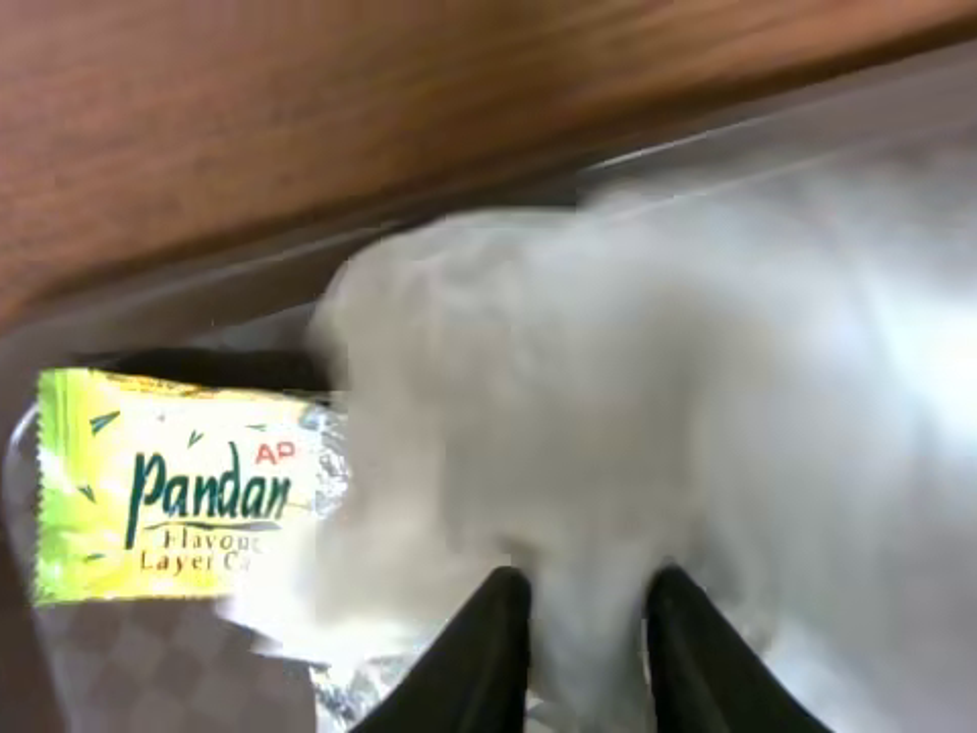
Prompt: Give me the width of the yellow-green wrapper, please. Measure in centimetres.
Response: 6.4

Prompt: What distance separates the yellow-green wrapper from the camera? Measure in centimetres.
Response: 15.4

